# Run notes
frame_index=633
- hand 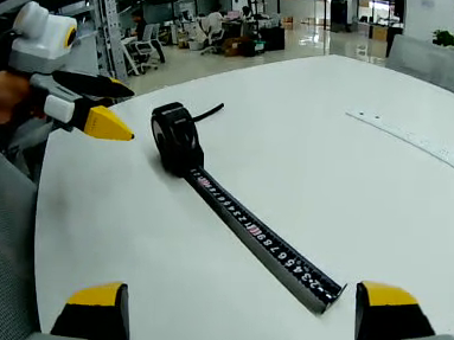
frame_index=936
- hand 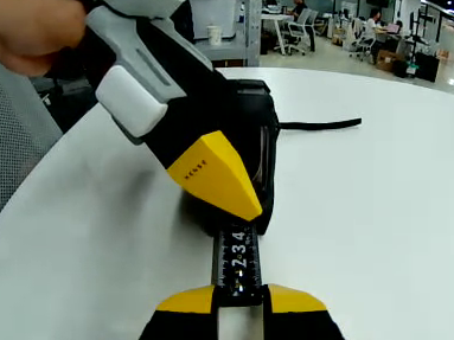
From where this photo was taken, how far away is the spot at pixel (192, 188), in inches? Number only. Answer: 4.7
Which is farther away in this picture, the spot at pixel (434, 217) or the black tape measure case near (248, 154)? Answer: spot at pixel (434, 217)
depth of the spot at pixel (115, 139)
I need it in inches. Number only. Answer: 10.8
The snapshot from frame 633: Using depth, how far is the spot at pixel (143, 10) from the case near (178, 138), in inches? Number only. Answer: 258.3
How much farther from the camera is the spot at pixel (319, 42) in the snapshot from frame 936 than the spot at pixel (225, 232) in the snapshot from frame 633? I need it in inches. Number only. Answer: 175.8
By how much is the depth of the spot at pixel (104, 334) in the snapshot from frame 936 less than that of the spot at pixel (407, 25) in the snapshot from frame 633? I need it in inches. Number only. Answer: 134.9
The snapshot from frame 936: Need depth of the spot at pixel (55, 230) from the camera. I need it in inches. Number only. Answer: 6.4
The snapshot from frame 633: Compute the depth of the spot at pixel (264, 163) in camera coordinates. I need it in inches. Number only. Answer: 13.4
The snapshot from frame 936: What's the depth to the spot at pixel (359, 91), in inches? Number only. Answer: 15.8
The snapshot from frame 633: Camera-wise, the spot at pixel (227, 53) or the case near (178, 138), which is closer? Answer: case near (178, 138)
